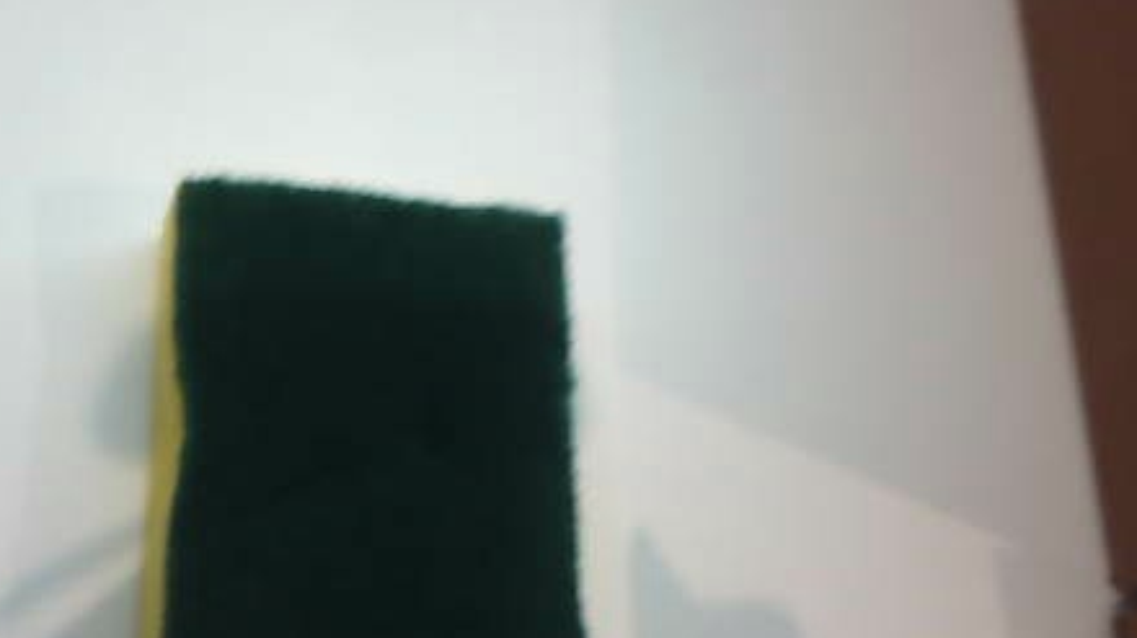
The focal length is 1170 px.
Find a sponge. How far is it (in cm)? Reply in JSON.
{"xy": [373, 528], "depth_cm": 18.6}
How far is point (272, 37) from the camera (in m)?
0.239
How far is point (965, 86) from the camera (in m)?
0.311
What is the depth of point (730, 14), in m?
0.288
